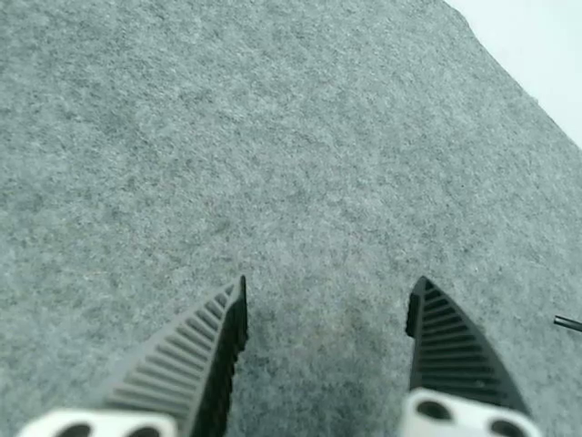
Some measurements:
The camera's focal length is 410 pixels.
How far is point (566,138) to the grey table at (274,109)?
31.8 cm
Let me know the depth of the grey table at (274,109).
23.7 cm
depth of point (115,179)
17.9 cm
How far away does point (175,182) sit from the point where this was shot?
19.1 cm
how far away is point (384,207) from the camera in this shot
24.4 cm
